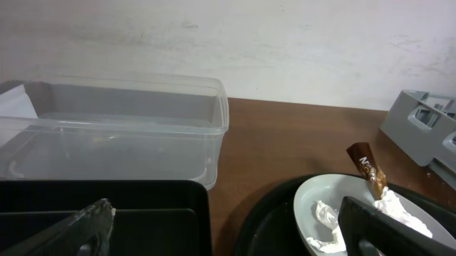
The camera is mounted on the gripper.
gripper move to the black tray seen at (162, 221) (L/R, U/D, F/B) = 3 inches left, then 6 inches down, then 5 inches forward
